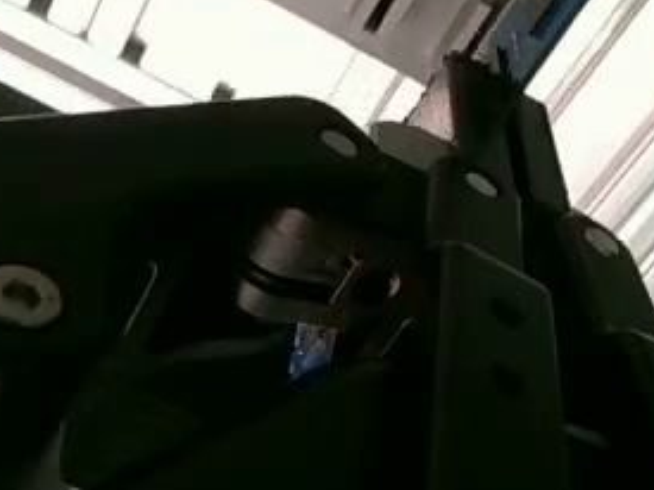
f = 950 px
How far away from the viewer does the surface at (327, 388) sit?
0.087 m
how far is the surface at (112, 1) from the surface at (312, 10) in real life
0.081 m
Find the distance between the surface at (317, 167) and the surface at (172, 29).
0.287 m
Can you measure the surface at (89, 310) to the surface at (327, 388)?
0.022 m
